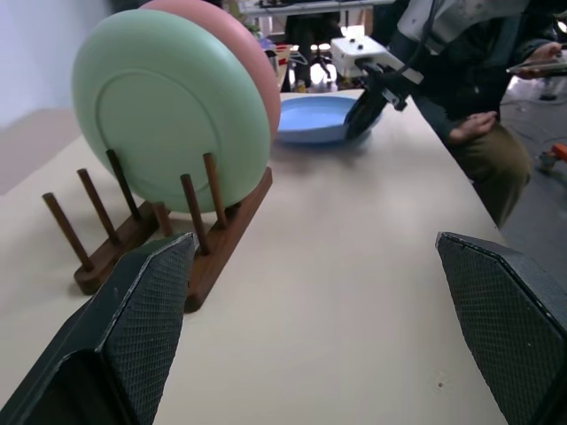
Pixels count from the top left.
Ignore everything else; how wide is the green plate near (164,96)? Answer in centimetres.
17.5 centimetres
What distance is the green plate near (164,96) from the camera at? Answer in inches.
10.7 inches
